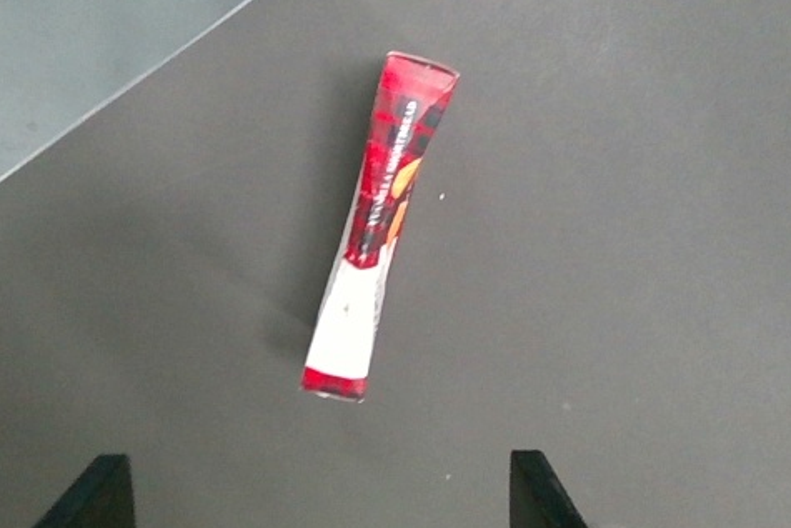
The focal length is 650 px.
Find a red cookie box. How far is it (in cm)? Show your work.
Location: (378, 227)
Endpoints: (324, 395), (425, 60)
Span in the image = sqrt((425 - 324)^2 + (395 - 60)^2) = 350 px
Actual span: about 21.3 cm
Depth = focal length * actual span / span in the image = 650 * 21.3 / 350 = 39.6 cm
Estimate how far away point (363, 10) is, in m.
0.44
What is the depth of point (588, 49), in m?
0.45
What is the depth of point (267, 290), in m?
0.50
